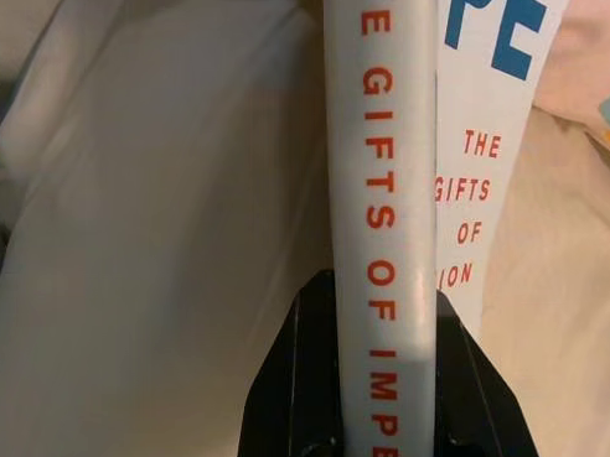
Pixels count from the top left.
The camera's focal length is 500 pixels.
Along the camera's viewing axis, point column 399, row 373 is 6.4 cm out.
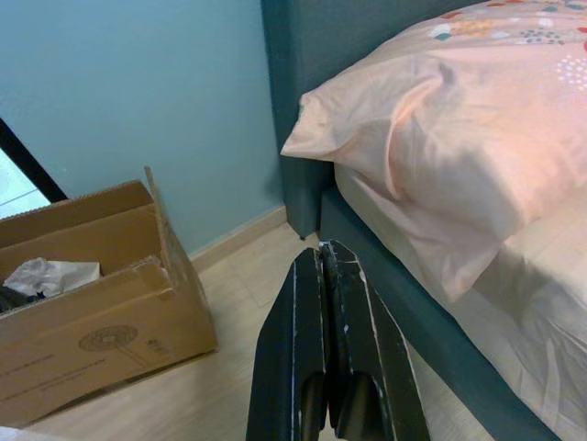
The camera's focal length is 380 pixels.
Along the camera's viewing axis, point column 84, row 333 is 58.9 cm out.
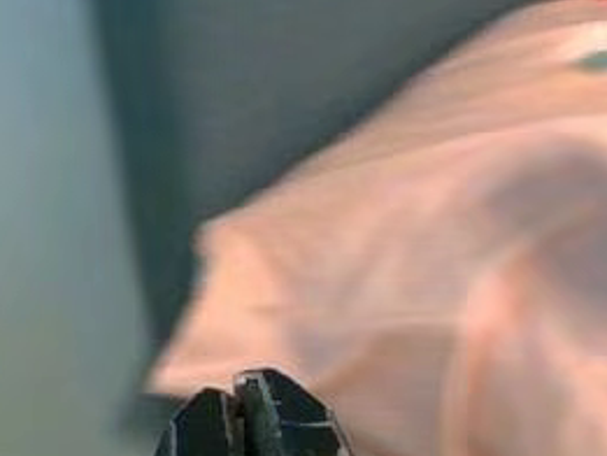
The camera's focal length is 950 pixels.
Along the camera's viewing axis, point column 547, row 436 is 43.9 cm out.
